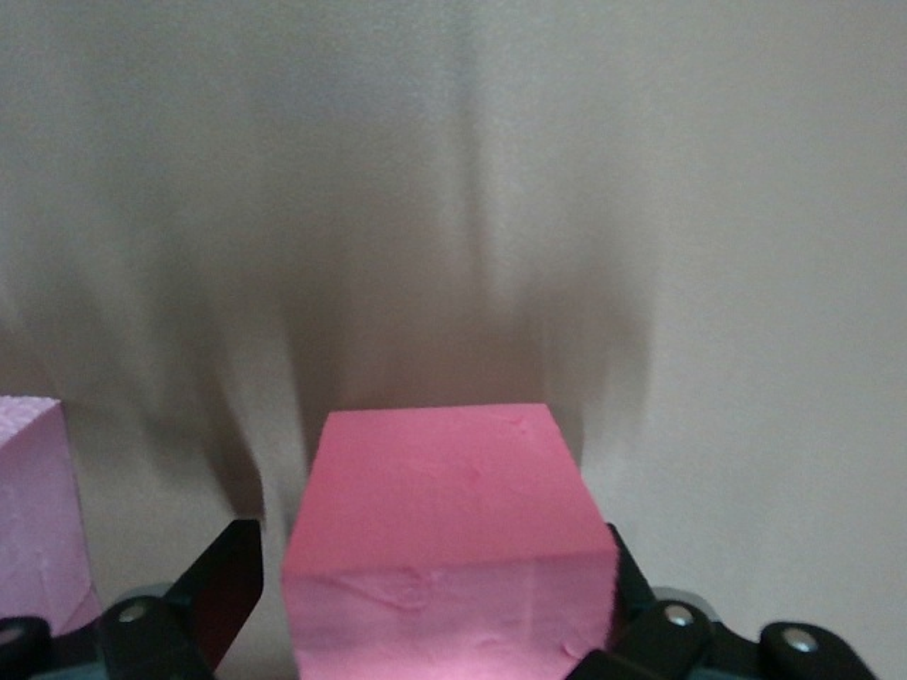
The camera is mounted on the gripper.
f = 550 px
(1) Does the pink block near column 37, row 496 lie left or right of the jaws?
Solution: left
(2) How far is it from the fingertips to the red block near column 440, row 517? (Unit: inches) Number only.
Solution: 2.6
